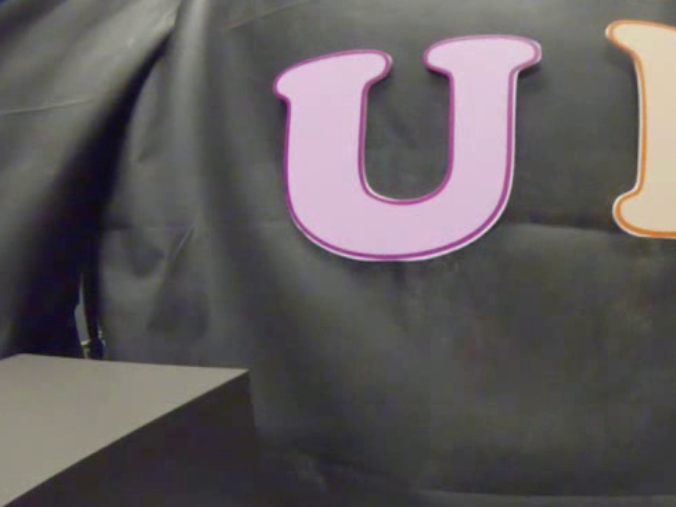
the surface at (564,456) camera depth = 16.6 inches
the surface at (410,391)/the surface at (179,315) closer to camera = the surface at (410,391)
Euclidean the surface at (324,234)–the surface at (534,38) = 13.8 inches
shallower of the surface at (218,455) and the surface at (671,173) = the surface at (218,455)
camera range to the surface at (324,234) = 21.2 inches
